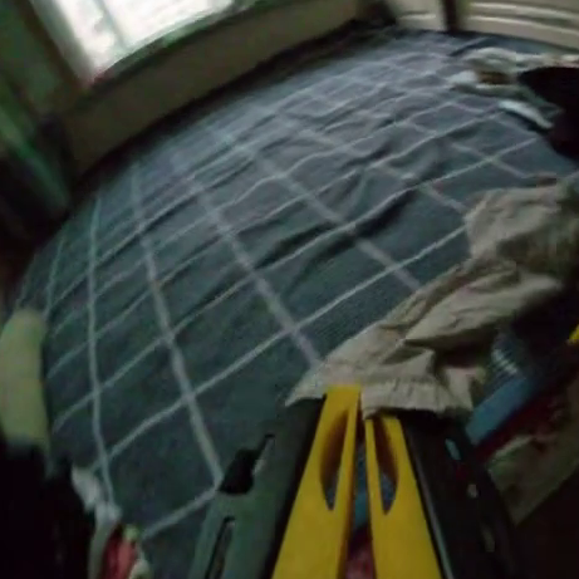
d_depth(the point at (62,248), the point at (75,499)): 40.5 inches
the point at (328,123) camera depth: 47.7 inches
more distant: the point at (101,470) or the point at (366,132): the point at (366,132)
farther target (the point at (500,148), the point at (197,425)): the point at (500,148)
